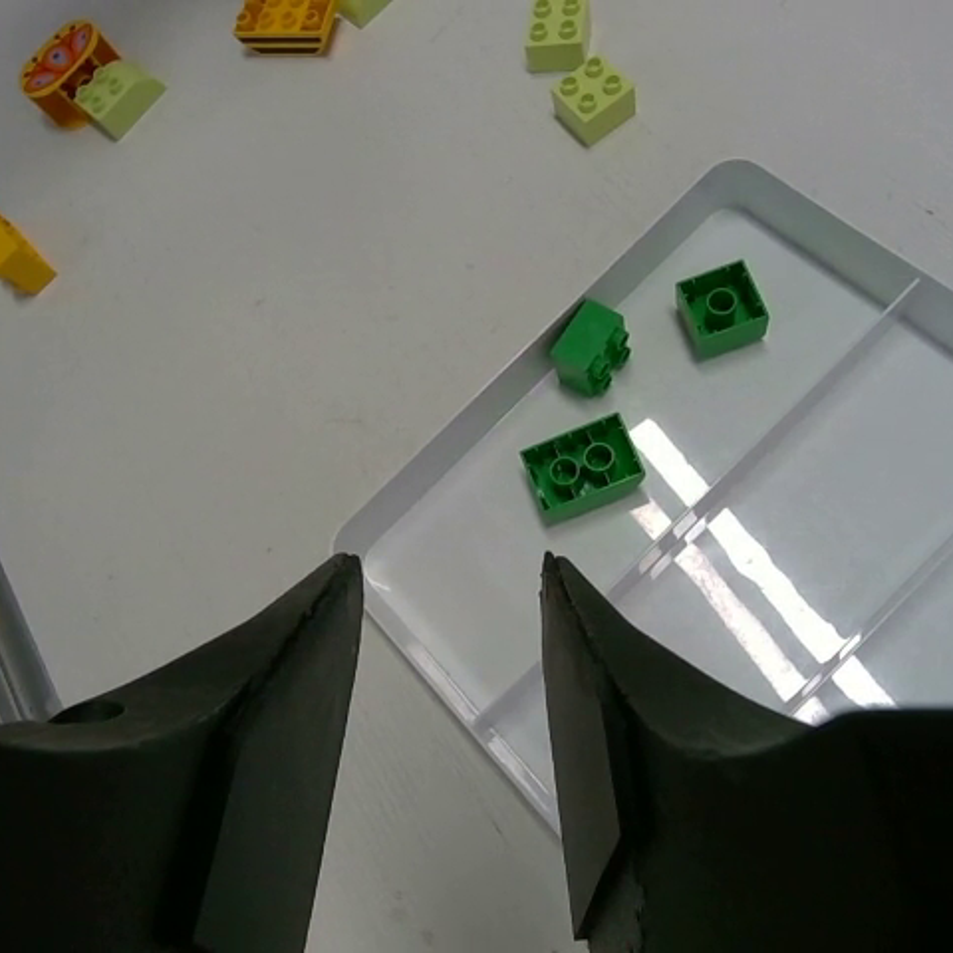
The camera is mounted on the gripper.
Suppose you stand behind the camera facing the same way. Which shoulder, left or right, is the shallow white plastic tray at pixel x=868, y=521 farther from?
left

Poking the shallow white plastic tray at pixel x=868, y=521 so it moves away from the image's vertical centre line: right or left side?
left

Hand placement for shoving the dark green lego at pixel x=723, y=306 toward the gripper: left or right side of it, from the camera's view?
right

